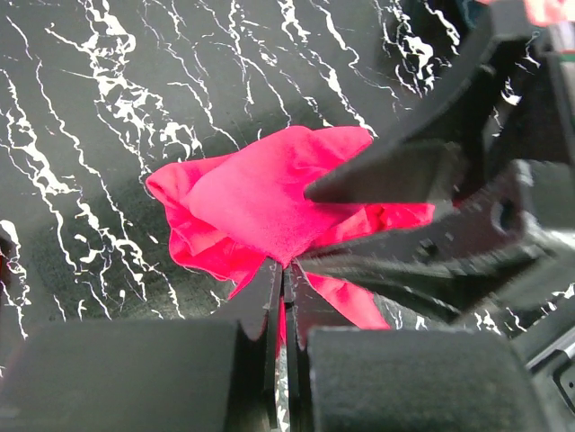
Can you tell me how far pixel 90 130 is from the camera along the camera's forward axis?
358 mm

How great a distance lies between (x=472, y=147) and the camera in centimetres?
14.6

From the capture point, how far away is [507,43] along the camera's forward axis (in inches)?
4.17

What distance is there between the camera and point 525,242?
0.08m

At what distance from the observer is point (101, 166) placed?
1.162ft

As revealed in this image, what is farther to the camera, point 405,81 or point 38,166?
point 405,81

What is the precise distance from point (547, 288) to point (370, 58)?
0.39 metres

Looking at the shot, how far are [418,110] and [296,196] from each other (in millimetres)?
80

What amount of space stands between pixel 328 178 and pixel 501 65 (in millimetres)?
88

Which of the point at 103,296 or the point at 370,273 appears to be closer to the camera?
the point at 370,273

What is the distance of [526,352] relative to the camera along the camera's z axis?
394 millimetres

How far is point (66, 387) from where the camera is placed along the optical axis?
0.03 meters

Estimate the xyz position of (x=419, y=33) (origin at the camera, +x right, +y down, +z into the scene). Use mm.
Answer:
(163, -232, 435)

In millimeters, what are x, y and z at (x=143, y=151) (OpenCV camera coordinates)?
(-151, -70, 363)

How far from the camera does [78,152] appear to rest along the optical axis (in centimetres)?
35.3

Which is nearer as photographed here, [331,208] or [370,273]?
[370,273]

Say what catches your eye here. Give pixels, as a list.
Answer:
- shirt (260,197)

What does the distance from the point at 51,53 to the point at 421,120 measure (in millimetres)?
400
